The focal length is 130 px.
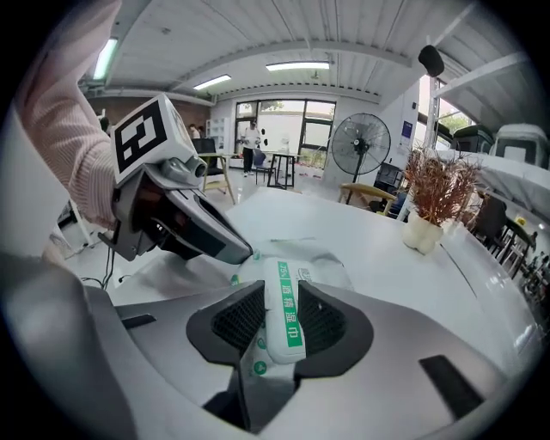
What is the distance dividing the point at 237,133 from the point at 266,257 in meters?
5.500

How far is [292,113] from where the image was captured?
3.402 meters

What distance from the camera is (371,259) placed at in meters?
0.205

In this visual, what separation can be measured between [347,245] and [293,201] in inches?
8.61

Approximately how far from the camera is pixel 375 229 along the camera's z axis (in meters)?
0.299

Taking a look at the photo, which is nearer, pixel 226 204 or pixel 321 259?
pixel 321 259

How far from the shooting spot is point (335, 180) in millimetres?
3456

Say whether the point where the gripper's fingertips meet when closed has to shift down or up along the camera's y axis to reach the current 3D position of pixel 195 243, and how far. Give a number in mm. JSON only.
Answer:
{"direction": "up", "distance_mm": 30}

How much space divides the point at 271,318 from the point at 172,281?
0.138 m

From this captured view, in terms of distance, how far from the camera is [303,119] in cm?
339.6

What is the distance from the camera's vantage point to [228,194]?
229.0 centimetres

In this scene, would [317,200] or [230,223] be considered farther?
[317,200]

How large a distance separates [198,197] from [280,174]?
3.421 meters

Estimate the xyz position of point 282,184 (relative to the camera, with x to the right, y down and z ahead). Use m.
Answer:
(0.023, -0.821, 3.042)

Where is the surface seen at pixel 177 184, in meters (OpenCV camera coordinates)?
(-0.101, -0.033, 0.104)

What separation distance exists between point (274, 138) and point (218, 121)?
212.9cm

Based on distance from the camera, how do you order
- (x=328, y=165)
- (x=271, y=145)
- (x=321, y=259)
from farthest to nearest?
(x=271, y=145) > (x=328, y=165) > (x=321, y=259)

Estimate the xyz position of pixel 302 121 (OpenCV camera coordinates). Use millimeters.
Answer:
(639, -3003, 3444)

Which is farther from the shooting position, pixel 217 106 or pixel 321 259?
pixel 217 106

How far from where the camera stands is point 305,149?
3.785 meters

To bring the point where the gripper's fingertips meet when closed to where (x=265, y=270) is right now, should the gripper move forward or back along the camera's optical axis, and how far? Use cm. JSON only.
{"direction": "forward", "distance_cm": 2.2}

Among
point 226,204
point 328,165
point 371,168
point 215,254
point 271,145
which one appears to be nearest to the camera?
point 215,254

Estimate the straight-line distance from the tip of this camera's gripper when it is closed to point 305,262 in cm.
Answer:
5.4

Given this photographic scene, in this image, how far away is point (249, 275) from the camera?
0.408ft

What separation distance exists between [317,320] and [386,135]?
184.2 centimetres

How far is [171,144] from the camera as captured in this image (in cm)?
8.3

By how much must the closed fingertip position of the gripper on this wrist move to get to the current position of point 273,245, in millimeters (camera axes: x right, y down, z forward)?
(-3, -18, 59)
